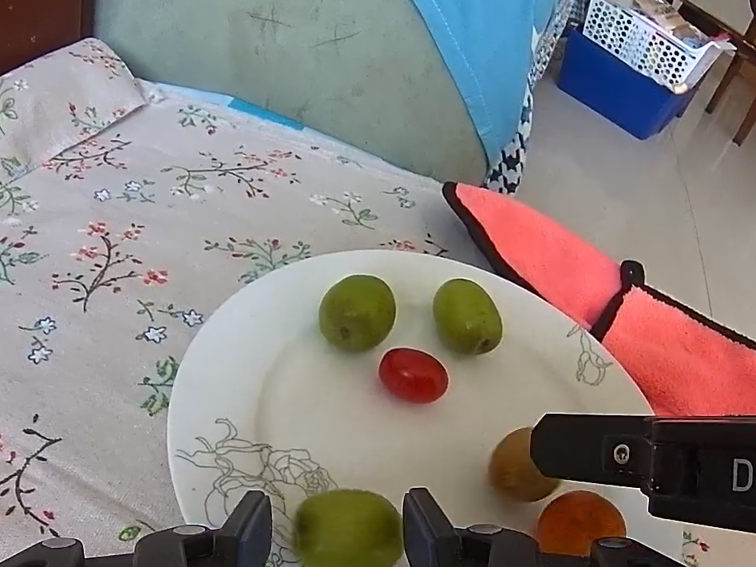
[request] Would `dist(the cherry tomato seen at (413, 374)) < dist(the green fruit seen at (349, 534))` evaluate to true, with dist measured from the camera?
[reply] no
[request] With a depth crop keeping only points closer than some threshold, which of the green fruit seen at (349, 534) or the cherry tomato seen at (413, 374) could be kept while the other is removed?
[reply] the green fruit
[request] If the robot collected items in top-down order as shown in the photo, which of the cherry tomato seen at (413, 374) or the green fruit seen at (349, 534) would be collected earlier?
[reply] the cherry tomato
[request] If the image were displayed upside down on a monitor, which of the cherry tomato seen at (413, 374) or the green fruit seen at (349, 534) would a viewer see further down the screen?
[reply] the cherry tomato
